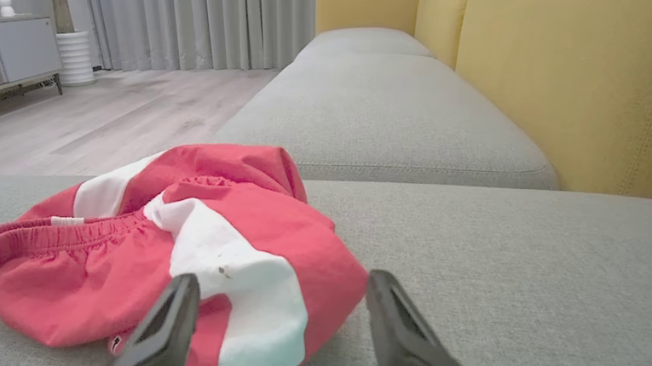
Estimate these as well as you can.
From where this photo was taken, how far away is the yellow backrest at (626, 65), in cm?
58.2 centimetres

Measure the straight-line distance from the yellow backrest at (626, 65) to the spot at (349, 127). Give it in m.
0.361 metres

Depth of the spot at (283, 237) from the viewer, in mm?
191 millimetres

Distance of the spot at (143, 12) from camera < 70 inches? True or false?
false

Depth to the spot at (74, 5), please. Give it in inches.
134.7 inches

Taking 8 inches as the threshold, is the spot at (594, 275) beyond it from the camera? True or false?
true

